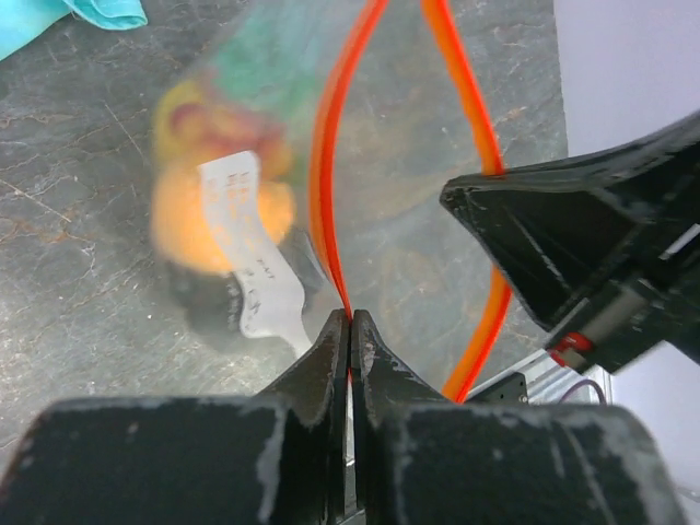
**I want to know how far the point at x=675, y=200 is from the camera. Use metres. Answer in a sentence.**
The z-distance from the camera to the point at x=675, y=200 is 0.11m.

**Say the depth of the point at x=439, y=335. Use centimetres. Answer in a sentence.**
From the lens, the point at x=439, y=335 is about 51cm away.

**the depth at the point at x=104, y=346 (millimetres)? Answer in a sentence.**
From where the picture was taken, the point at x=104, y=346 is about 330mm away.

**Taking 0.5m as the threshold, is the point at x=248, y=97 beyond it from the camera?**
Nope.

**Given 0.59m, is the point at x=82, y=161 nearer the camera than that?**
Yep.

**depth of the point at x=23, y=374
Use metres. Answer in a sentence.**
The estimated depth of the point at x=23, y=374 from the camera is 0.31m.

